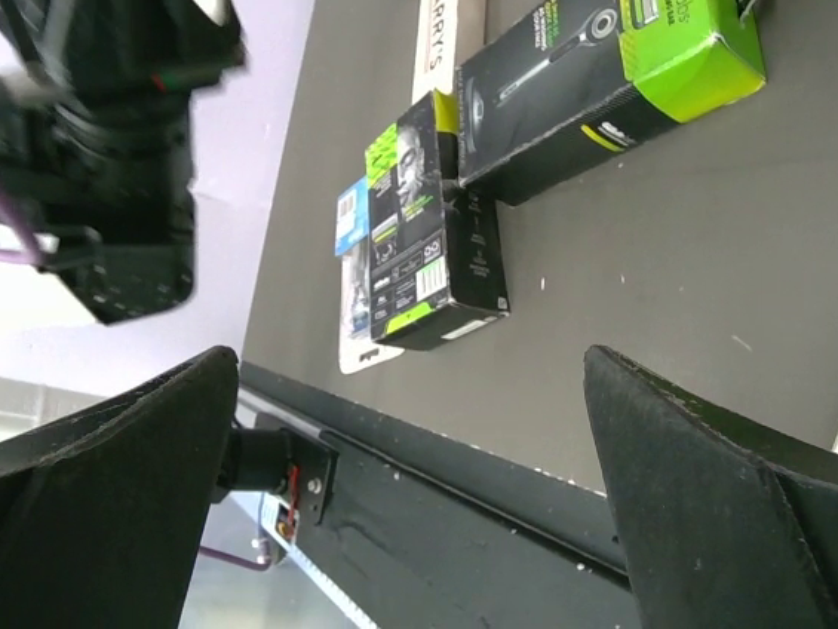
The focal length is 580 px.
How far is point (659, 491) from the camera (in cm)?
10.3
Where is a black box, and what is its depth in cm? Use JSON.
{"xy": [439, 287], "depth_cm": 39.1}
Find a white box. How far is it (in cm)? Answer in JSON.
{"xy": [451, 24], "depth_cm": 48.6}
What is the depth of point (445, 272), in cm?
39.0
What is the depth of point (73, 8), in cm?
16.5
